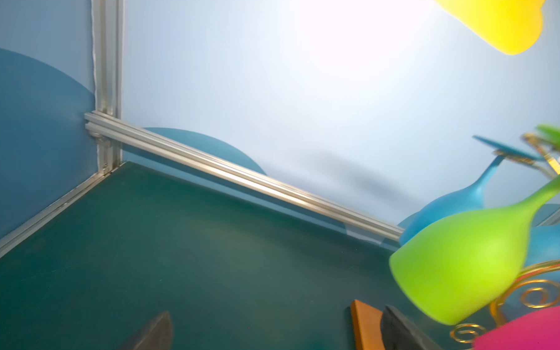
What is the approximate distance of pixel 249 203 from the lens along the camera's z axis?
50.4cm

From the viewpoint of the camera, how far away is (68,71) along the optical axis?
342 mm

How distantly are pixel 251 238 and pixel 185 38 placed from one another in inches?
14.35

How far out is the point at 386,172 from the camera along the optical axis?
0.53 metres

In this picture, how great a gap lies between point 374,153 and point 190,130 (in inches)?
16.76

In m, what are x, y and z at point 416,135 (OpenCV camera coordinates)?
(0.308, -0.081, 0.485)

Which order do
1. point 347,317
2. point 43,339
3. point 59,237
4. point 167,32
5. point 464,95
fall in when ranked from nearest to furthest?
point 43,339, point 59,237, point 347,317, point 167,32, point 464,95

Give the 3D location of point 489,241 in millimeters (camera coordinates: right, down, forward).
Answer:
(177, 53, 176)

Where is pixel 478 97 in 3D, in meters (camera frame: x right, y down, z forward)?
(0.404, -0.146, 0.450)

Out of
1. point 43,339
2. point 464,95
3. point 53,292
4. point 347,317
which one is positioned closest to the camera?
point 43,339

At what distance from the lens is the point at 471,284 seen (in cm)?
17.6

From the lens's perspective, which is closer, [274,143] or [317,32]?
[317,32]

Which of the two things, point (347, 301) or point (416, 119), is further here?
point (416, 119)

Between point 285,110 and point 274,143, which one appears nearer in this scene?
point 285,110

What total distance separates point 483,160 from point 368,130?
298 millimetres

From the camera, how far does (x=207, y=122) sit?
0.46 m

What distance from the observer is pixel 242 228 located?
427 mm

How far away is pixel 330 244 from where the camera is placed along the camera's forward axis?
0.50 m

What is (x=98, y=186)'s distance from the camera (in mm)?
368

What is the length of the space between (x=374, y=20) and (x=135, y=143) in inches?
19.24

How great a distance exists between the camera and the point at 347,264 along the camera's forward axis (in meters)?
0.47

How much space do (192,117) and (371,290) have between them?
1.692 feet

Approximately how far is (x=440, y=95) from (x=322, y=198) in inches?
12.32
